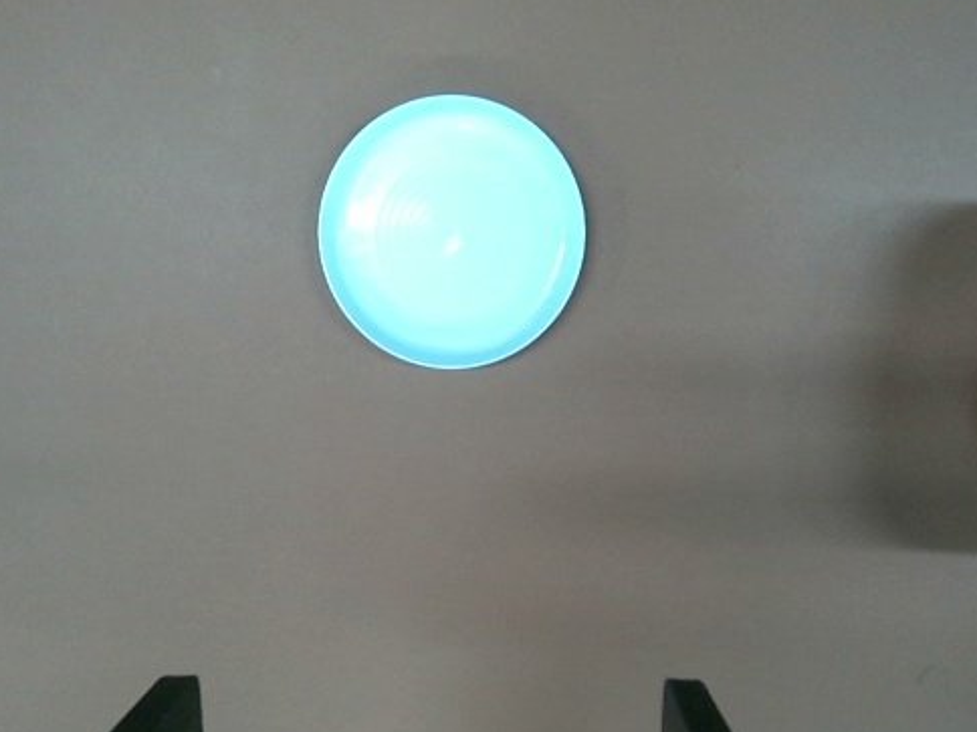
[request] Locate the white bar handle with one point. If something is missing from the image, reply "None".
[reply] None
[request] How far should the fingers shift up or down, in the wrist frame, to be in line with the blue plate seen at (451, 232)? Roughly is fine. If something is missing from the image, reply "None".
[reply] 17 centimeters up
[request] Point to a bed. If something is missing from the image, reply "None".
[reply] None
